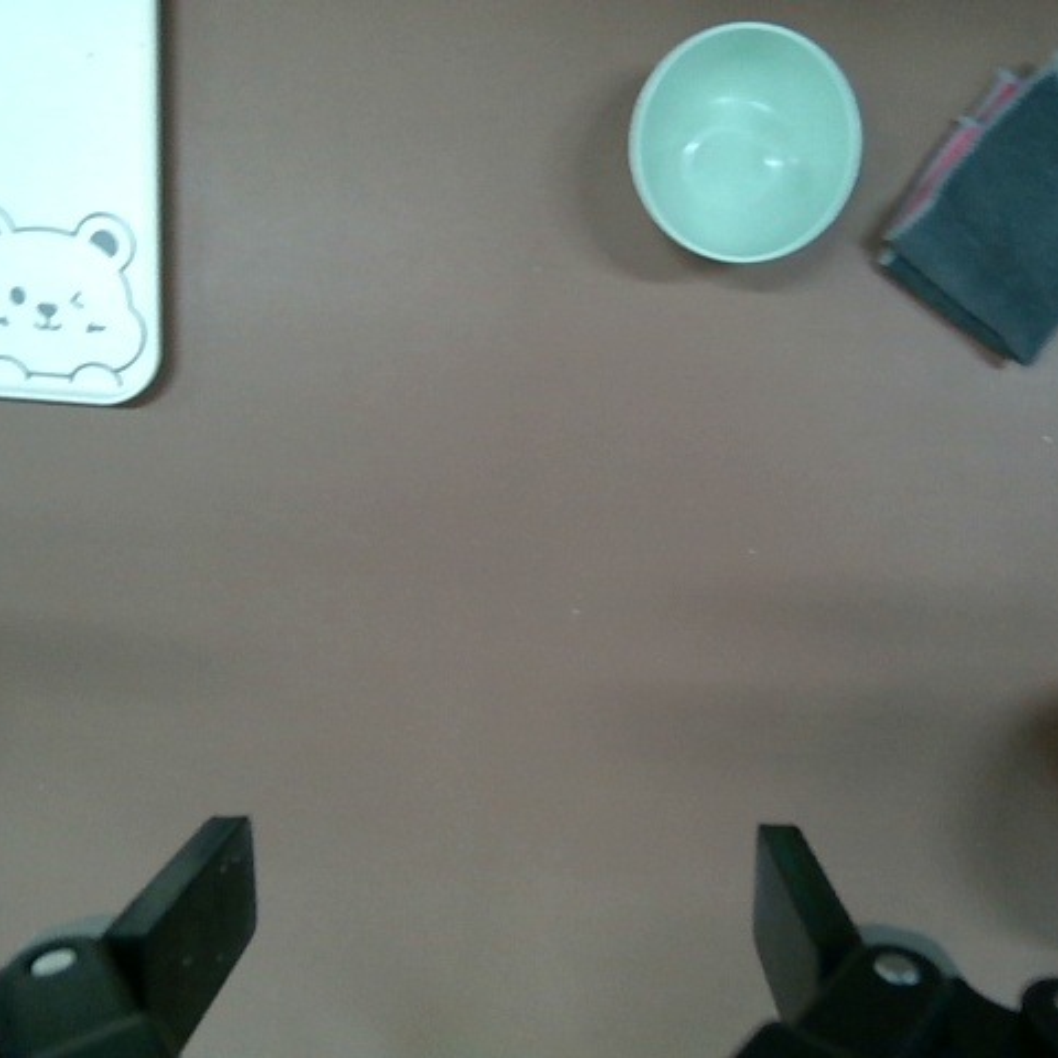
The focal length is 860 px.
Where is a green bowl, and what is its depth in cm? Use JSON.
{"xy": [746, 122], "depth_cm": 47.6}
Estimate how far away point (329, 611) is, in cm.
54.3
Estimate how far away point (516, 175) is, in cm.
49.7
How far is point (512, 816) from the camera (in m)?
0.569
